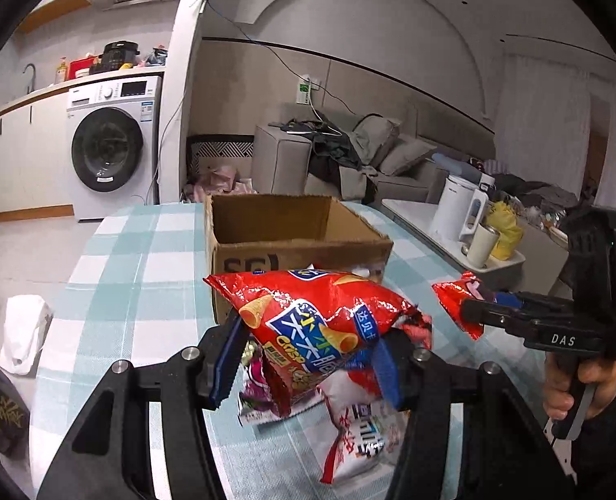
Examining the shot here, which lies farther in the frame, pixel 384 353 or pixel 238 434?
pixel 238 434

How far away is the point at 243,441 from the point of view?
17.4 cm

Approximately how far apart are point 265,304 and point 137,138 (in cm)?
195.8

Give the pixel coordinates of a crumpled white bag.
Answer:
(21, 335)

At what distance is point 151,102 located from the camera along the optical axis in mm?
1317

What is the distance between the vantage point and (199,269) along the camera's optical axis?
453mm

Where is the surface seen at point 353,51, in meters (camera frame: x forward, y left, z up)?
(2.188, -0.526, 2.265)

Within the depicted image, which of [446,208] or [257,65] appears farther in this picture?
[257,65]

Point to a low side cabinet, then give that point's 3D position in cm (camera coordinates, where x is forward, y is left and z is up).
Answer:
[413,214], at (142.2, -64.3, 21.1)

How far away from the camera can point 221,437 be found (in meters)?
0.17

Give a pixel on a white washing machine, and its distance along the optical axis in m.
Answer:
(109,148), 1.376 m

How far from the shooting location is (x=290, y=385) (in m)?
0.10

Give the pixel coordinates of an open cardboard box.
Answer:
[288, 237]

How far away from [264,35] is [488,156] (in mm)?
4426

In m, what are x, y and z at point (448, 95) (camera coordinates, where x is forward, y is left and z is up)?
(2.908, -2.197, 2.360)

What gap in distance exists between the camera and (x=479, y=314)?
14.1cm

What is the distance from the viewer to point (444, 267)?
51.0 centimetres

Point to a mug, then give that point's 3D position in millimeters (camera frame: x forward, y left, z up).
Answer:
(482,245), at (888, -744, 9)

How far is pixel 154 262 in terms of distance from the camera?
1.445 ft

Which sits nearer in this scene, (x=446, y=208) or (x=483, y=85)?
(x=446, y=208)

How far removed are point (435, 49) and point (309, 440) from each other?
421.2cm

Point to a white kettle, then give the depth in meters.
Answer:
(455, 213), 1.107 meters

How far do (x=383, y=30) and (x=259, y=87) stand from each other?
1.76 metres
